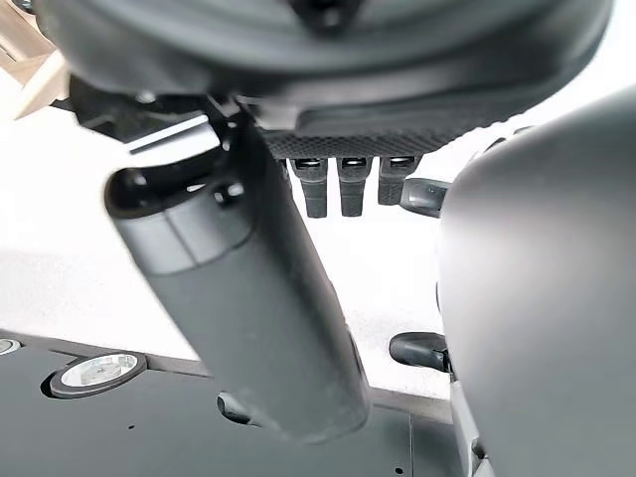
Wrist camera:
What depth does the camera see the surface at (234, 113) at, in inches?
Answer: ~2.4 inches
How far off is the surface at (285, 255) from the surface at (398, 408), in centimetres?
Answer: ~59.1 centimetres
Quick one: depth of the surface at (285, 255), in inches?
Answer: ~2.7 inches
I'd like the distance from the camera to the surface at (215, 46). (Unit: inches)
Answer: ~1.8 inches
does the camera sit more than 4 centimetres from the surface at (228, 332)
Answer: Yes
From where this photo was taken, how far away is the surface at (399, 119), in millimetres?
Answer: ~62 millimetres
